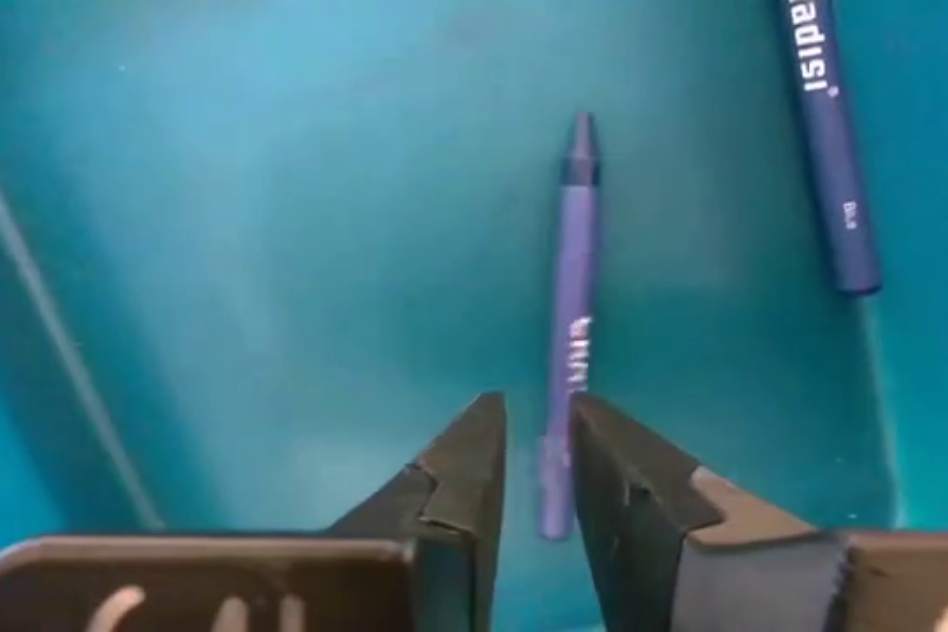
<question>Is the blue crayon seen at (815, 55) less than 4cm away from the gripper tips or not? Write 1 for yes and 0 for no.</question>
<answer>0</answer>
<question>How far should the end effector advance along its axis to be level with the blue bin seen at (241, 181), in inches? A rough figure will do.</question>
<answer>~1in.</answer>
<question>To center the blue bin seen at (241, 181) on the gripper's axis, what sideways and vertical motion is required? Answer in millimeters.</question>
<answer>Left by 62mm and up by 42mm.</answer>
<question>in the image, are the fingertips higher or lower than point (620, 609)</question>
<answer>Higher.</answer>
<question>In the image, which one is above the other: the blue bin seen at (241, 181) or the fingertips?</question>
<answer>The blue bin seen at (241, 181).</answer>
